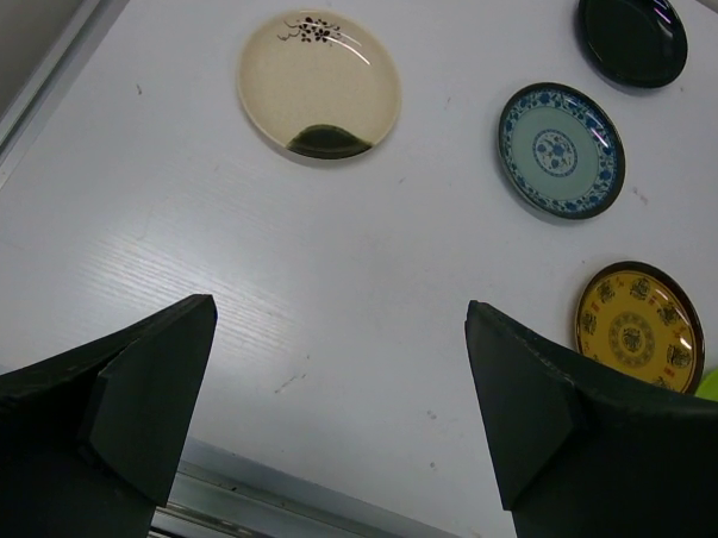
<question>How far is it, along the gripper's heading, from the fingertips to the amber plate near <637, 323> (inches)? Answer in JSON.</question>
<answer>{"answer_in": 6.5}</answer>
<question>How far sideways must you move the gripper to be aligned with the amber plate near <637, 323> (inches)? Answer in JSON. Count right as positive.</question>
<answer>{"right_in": 11.4}</answer>
